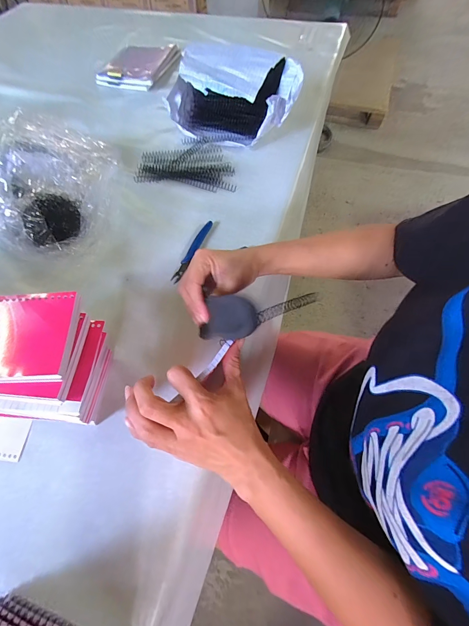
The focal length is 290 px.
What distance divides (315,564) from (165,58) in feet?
3.408

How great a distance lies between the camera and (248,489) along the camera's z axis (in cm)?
27.9

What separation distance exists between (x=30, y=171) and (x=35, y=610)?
1.756 feet

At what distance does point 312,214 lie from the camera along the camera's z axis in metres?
1.528

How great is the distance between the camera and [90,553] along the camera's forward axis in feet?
0.928

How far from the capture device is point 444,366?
0.253 metres

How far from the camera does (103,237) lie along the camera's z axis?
41.9 centimetres

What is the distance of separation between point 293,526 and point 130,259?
0.372 m

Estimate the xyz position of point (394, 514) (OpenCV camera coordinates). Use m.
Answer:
(0.112, 0.144, 0.244)

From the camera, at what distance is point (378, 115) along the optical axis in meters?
1.872

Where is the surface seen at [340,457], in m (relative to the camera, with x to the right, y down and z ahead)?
(0.120, 0.167, 0.382)

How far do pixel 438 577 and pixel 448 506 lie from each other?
4.9 cm

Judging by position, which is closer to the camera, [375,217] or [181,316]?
[181,316]

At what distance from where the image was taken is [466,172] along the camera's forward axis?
67.65 inches

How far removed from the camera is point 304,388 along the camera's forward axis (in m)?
0.500

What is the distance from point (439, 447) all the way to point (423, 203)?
173.9 centimetres

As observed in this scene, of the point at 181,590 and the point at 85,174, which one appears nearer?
the point at 181,590

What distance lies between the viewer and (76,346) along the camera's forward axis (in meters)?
0.256

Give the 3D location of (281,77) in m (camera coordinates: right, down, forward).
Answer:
(0.081, -0.428, 0.502)

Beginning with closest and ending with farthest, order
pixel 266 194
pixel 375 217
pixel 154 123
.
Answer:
1. pixel 266 194
2. pixel 154 123
3. pixel 375 217

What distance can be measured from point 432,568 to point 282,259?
0.281m

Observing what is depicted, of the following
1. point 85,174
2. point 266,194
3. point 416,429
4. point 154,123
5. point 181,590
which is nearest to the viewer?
point 416,429

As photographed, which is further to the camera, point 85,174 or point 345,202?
point 345,202
